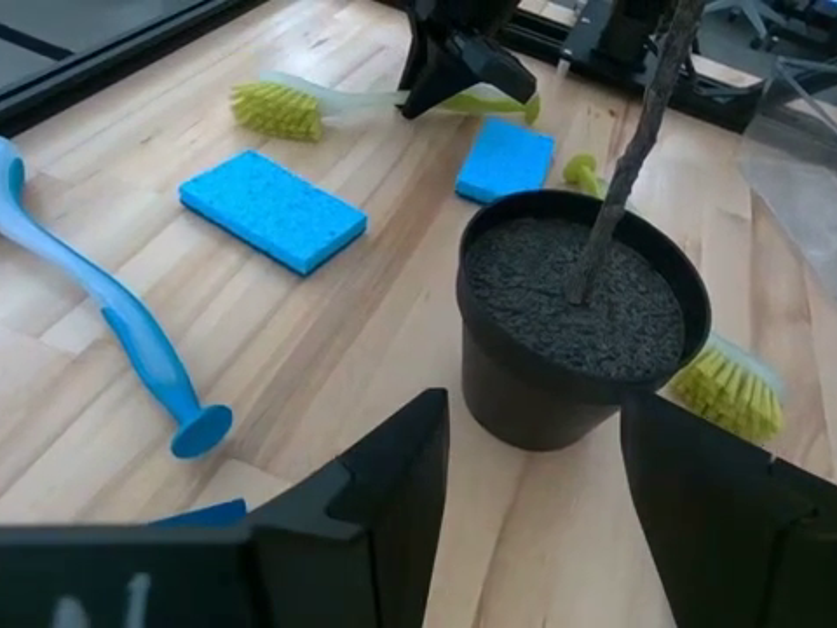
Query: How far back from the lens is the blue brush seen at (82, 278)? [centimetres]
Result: Depth: 29.2 cm.
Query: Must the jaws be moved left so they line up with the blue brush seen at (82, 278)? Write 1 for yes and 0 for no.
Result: 1
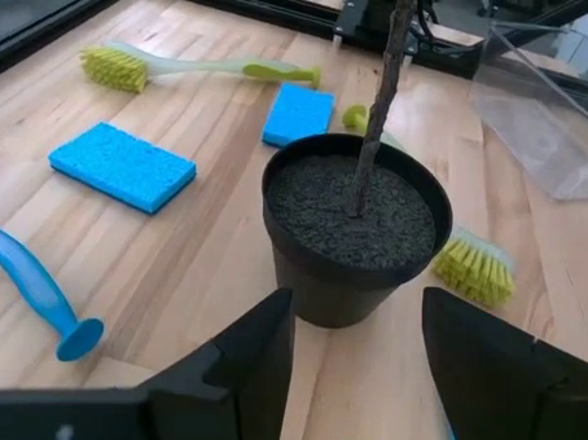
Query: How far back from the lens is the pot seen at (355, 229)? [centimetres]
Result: Depth: 26.1 cm.
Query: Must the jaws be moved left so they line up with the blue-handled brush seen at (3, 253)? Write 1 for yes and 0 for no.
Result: 1
